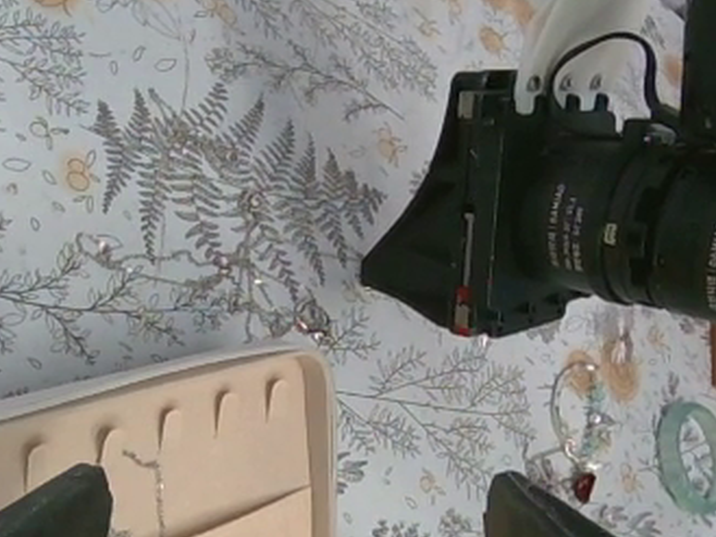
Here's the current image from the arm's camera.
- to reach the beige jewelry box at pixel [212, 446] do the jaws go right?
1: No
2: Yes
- 1
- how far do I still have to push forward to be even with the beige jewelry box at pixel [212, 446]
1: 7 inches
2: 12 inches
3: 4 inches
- 3
